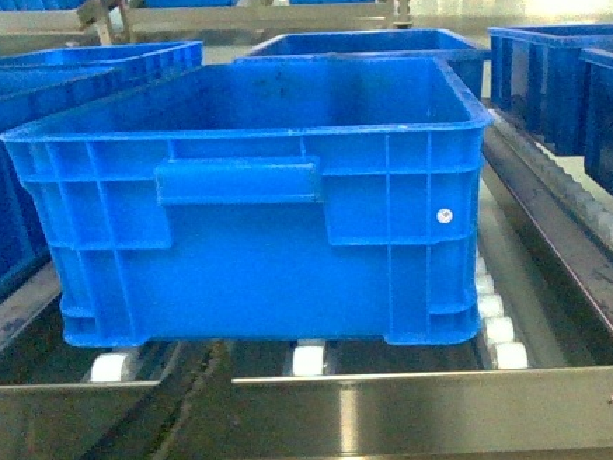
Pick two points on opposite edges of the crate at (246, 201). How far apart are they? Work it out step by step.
Actual span ~ 29.6 cm
Edges: (39, 203), (476, 199)
Span in the image = sqrt((476 - 39)**2 + (203 - 199)**2) = 437 px
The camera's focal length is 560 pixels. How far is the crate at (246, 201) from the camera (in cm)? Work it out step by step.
Distance = focal length * actual span / span in the image = 560 * 29.6 / 437 = 37.9 cm
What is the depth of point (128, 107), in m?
0.519
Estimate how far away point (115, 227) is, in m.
0.375
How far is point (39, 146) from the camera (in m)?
0.356
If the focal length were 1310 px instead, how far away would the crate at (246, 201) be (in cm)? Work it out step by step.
Distance = focal length * actual span / span in the image = 1310 * 29.6 / 437 = 88.7 cm
